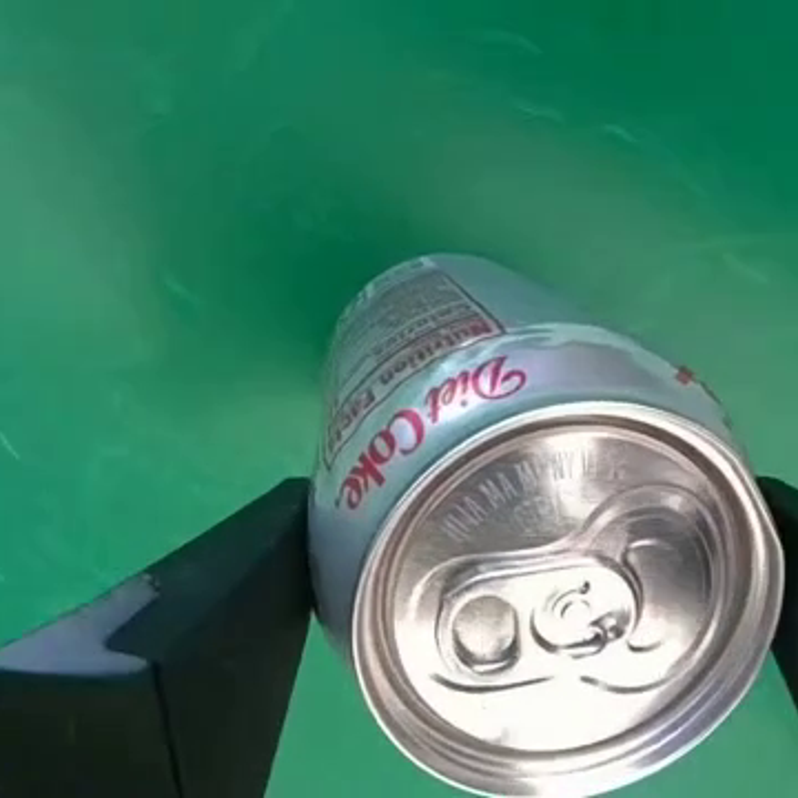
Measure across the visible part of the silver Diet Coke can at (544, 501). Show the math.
Real size: about 6.3 cm
Edges: (404, 751), (635, 342)
Apparent size = sqrt((635 - 404)^2 + (751 - 342)^2) = 470 px
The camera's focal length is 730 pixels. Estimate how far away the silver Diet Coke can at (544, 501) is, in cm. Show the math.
Distance from the camera = focal length * real size / apparent size = 730 * 6.3 / 470 = 9.8 cm
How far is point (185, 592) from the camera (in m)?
0.070
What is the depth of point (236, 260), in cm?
19.2
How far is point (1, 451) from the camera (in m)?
0.195
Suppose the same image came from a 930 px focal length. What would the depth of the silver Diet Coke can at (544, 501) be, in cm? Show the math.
Distance from the camera = focal length * real size / apparent size = 930 * 6.3 / 470 = 12.5 cm
